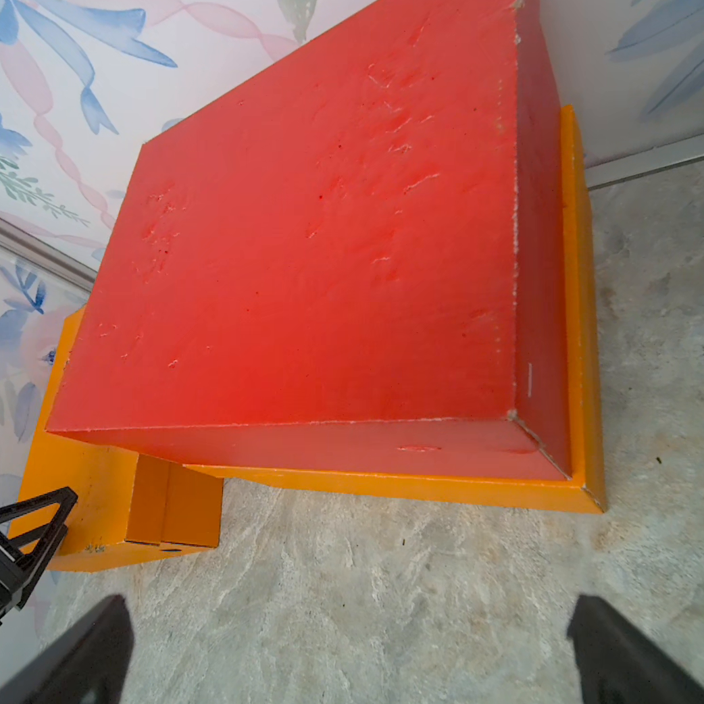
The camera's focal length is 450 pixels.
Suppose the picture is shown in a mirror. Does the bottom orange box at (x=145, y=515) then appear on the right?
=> yes
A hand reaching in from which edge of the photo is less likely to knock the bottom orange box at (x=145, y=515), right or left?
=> right
